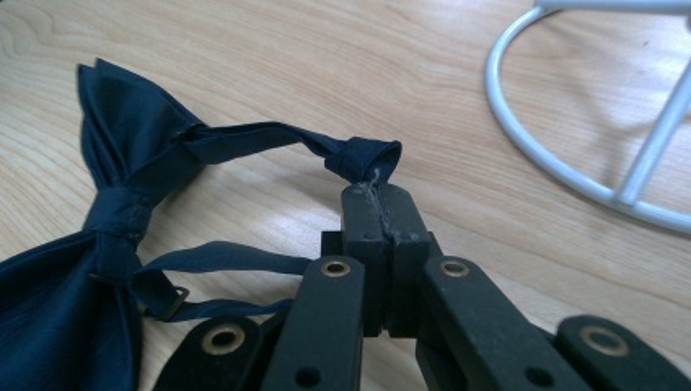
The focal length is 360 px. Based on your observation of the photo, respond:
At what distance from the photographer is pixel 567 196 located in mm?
117

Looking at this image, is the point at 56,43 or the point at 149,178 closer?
the point at 149,178

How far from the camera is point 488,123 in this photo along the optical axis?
0.138 metres

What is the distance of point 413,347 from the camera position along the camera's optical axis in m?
0.088

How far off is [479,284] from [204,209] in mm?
104

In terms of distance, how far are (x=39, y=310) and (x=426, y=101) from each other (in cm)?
14.8

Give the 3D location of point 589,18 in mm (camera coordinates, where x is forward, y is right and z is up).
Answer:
(165, 115, 83)

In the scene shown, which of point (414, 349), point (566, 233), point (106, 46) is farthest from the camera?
point (106, 46)

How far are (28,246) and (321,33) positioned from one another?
0.161 metres

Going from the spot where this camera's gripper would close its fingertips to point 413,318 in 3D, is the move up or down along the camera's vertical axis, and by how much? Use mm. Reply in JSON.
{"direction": "down", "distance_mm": 21}

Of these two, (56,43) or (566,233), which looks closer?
(566,233)

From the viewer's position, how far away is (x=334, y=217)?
0.124 m

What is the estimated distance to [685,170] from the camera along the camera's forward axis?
4.59 inches

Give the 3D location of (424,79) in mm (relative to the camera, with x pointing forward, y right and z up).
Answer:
(157, 35, 52)

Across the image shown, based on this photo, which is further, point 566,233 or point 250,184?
point 250,184

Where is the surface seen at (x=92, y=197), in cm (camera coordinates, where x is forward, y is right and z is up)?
(14.0, -10.1, -0.1)

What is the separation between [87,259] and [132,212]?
0.059 feet

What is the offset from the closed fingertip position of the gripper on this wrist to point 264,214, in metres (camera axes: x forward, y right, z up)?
(0.016, -0.038, 0.000)

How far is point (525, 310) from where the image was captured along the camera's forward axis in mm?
99

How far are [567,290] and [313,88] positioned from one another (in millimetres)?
126

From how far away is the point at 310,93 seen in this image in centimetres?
16.2

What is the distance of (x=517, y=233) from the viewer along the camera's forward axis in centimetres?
11.2

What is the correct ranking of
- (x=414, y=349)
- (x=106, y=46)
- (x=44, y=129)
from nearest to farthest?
(x=414, y=349) < (x=44, y=129) < (x=106, y=46)

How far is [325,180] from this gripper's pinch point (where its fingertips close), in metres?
0.029

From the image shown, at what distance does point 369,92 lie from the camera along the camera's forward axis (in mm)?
157

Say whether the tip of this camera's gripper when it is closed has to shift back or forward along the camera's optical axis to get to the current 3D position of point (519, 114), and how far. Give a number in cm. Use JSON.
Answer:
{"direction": "forward", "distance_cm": 2.6}

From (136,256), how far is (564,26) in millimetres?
200
